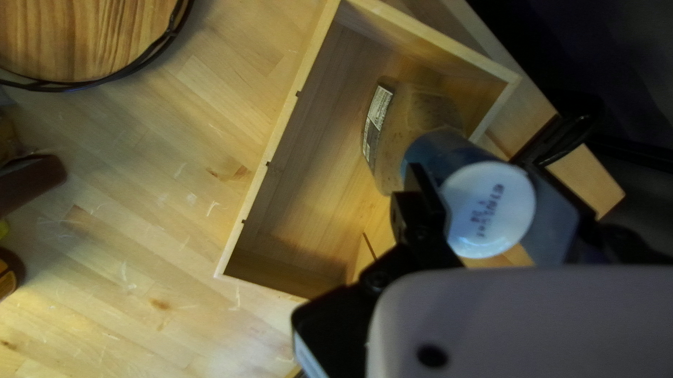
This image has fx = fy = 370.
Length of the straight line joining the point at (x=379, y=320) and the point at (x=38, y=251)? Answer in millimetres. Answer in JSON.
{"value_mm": 437}

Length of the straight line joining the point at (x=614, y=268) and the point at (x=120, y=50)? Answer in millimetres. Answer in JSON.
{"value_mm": 357}

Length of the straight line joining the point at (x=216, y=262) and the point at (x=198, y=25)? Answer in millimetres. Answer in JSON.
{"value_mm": 248}

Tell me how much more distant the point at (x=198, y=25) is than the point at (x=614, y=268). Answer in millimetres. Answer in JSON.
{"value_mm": 245}

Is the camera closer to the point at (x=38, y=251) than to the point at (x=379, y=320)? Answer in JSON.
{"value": false}

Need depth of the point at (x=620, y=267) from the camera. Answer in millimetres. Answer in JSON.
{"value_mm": 90}

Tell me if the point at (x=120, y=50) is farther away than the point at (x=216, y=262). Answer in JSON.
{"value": false}

